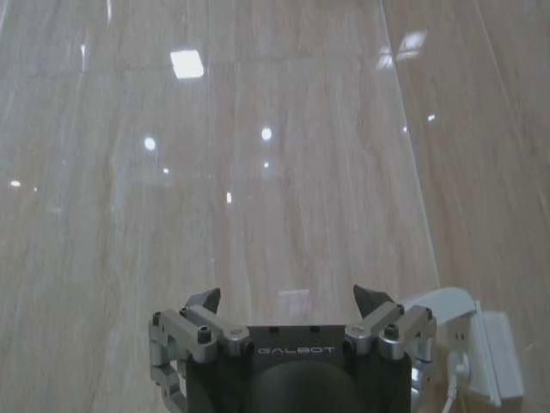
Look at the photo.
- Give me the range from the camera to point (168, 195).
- The depth of point (168, 195) is 508 millimetres.
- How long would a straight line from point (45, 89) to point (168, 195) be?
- The distance of point (45, 89) from point (168, 195) is about 342 millimetres.
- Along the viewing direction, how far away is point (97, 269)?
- Point (97, 269) lies at roughly 462 millimetres from the camera.
